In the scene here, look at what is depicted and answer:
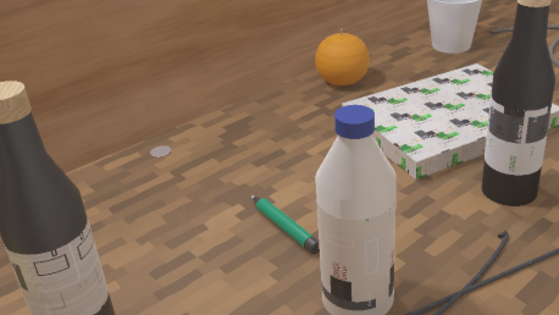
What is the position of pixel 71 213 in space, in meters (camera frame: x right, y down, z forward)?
(-0.150, 0.040, 0.486)

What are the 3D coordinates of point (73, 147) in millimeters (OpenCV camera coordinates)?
(-280, -15, 916)

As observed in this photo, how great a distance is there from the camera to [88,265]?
51.4cm

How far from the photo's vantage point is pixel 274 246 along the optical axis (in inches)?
25.43

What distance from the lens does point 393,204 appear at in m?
0.504

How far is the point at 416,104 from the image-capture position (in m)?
0.818

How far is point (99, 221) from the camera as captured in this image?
27.75 inches

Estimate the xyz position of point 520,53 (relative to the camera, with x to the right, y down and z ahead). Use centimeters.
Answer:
(22.7, -9.8, 58.8)

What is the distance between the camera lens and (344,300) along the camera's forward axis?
1.772 ft

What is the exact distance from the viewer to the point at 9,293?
0.623 meters

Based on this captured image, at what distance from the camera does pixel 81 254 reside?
504 millimetres

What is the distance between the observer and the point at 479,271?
1.913 feet
